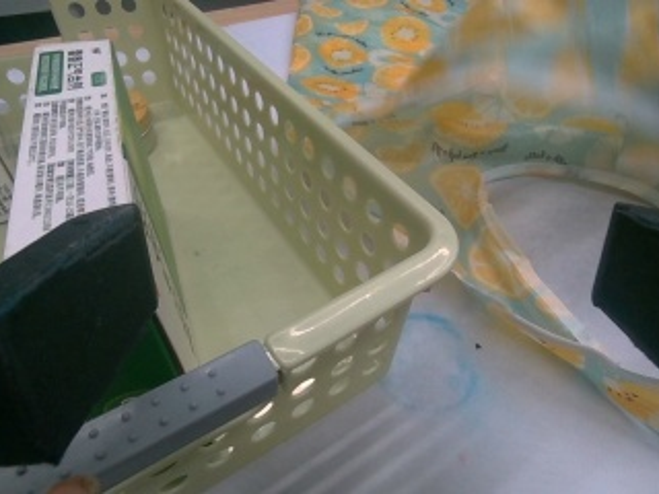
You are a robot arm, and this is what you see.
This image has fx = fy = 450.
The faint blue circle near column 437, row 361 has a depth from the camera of 0.194 m.
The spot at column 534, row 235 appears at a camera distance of 0.251 m.
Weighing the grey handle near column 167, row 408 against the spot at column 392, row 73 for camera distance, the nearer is the grey handle near column 167, row 408.
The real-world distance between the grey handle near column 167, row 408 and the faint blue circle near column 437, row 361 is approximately 0.132 m.
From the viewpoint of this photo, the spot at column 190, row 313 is 0.206 m away.
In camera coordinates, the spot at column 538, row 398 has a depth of 0.184 m.
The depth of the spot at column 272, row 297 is 0.214 m.
